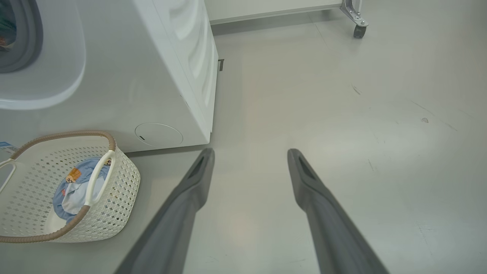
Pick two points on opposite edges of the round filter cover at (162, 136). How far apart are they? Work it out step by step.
True span ~ 10.8 cm
Endpoints: (136, 128), (181, 142)
Apparent span = sqrt((181 - 136)**2 + (142 - 128)**2) = 47 px
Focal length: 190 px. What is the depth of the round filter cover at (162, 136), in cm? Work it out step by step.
Depth = focal length * true span / apparent span = 190 * 10.8 / 47 = 43.7 cm
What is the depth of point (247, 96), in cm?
62.7
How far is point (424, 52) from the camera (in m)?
0.66
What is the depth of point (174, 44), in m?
0.33
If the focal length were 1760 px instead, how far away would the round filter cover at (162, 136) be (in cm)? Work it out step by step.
Depth = focal length * true span / apparent span = 1760 * 10.8 / 47 = 404.4 cm
